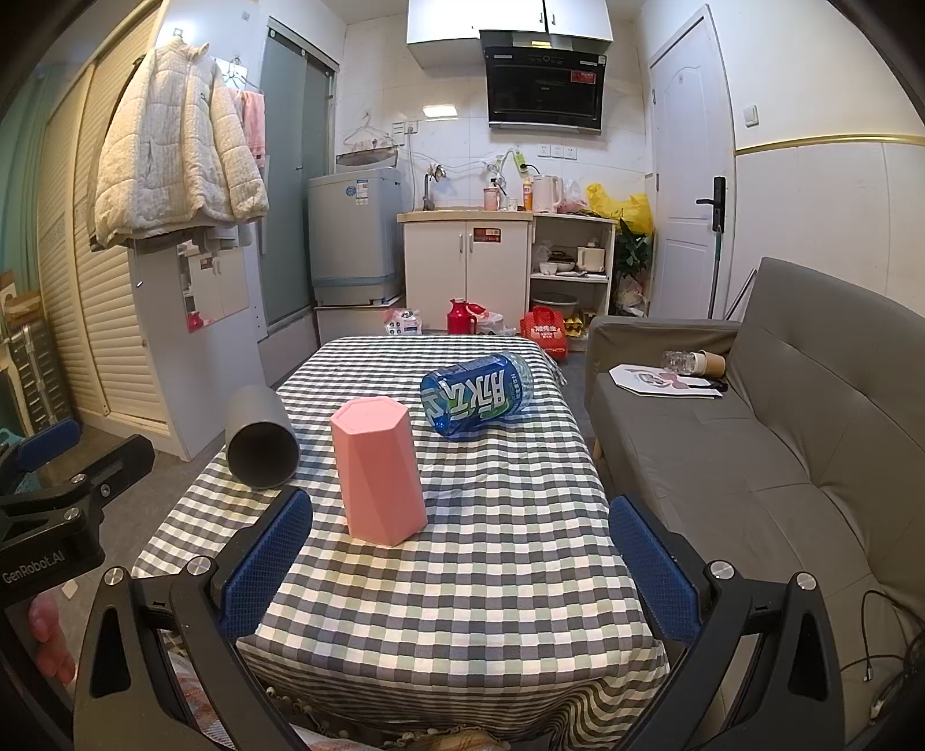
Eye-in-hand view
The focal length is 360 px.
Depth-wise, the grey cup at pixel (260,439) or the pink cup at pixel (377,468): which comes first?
The pink cup.
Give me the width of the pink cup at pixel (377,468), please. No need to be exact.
2 in.
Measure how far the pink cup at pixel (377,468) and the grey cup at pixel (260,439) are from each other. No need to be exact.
8 in.
